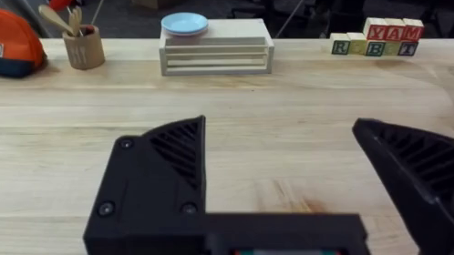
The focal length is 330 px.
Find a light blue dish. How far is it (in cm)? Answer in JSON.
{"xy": [182, 23], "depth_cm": 57.1}
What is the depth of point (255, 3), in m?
3.330
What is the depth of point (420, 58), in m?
0.603
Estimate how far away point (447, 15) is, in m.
2.999
